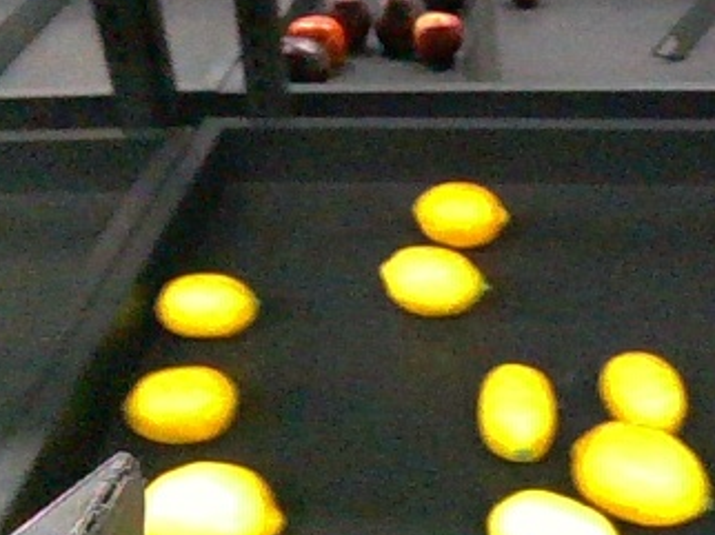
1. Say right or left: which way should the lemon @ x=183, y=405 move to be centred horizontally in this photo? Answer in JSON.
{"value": "right"}
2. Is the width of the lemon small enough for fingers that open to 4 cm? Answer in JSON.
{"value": false}
